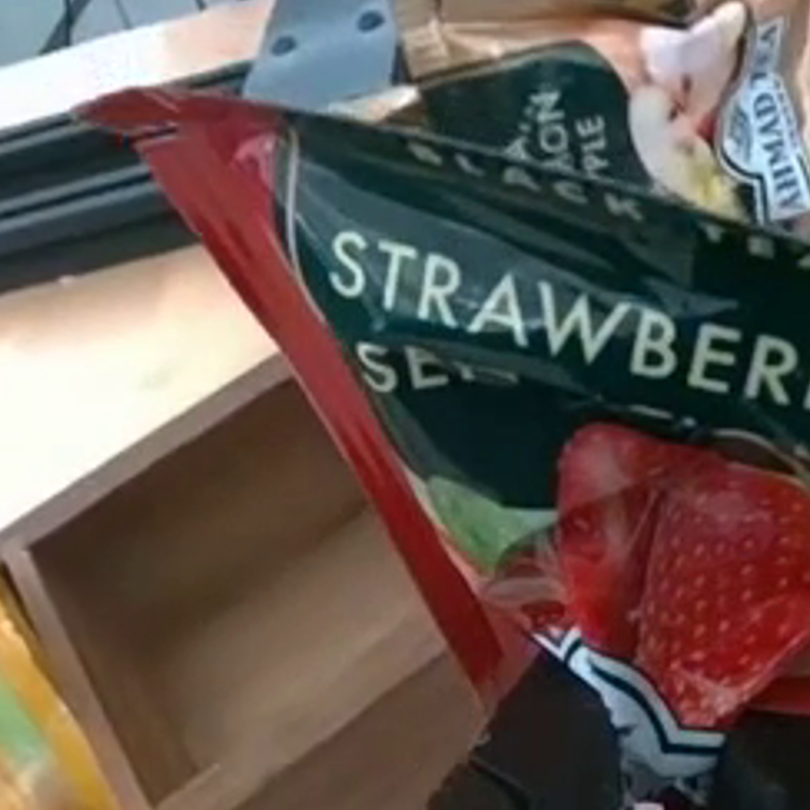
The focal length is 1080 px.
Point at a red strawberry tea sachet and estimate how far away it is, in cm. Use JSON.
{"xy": [768, 479], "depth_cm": 8.5}
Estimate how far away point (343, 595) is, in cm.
21.3
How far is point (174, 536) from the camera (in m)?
0.207
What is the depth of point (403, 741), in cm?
15.5
